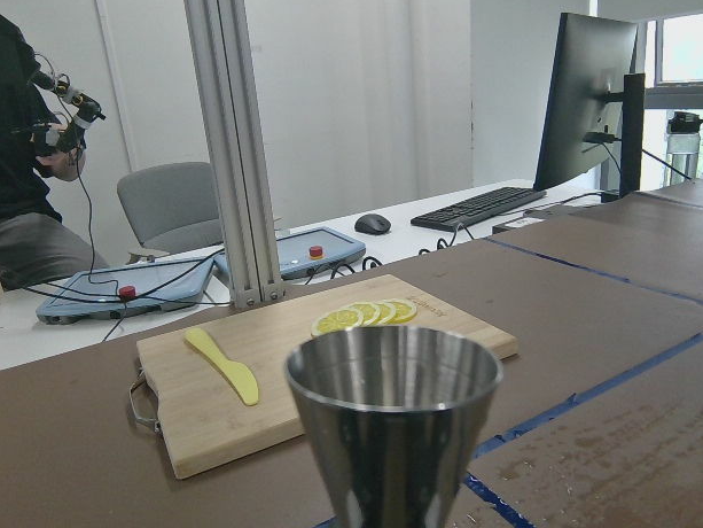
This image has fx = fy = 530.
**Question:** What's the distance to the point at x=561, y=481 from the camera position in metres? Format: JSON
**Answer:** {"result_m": 0.36}

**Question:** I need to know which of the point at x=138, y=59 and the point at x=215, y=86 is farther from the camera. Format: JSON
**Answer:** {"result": "point at x=138, y=59"}

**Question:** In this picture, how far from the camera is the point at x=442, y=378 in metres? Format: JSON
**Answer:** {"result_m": 0.14}

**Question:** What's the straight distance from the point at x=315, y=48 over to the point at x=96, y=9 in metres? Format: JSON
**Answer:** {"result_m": 1.01}

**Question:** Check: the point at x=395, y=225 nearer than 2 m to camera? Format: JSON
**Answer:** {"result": true}

